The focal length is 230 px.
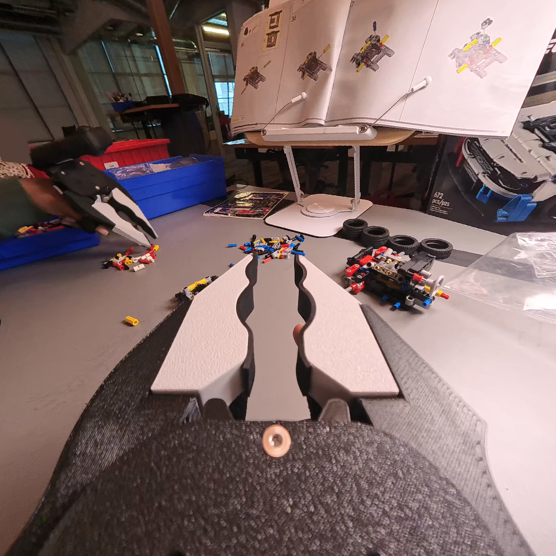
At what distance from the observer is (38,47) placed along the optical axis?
4.957 metres

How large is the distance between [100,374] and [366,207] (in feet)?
1.781

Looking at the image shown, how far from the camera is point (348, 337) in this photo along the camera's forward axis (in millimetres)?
79

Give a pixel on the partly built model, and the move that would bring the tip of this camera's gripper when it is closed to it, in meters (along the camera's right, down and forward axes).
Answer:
(394, 276), offset (0.135, 0.013, 0.118)

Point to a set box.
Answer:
(493, 180)

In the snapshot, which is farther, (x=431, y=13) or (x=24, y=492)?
(x=431, y=13)

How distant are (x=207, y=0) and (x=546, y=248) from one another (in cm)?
620.2

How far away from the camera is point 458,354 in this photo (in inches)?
8.57

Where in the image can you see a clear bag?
[511,270]

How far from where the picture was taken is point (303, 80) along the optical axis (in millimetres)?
398

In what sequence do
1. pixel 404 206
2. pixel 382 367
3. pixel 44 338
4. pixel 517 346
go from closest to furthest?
pixel 382 367 → pixel 517 346 → pixel 44 338 → pixel 404 206

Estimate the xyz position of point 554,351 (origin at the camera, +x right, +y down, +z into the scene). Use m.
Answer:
(0.250, 0.067, 0.211)

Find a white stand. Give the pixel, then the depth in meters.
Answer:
[318,207], 0.523 meters

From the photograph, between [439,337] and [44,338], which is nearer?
[439,337]

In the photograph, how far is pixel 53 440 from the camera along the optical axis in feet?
0.609

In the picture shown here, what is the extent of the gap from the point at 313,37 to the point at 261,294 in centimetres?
42.0

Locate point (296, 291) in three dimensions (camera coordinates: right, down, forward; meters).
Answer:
(0.025, 0.018, 0.312)

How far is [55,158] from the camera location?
323mm

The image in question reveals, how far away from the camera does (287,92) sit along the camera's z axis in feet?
1.374

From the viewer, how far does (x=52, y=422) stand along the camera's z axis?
198 mm

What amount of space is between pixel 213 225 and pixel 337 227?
0.270 meters
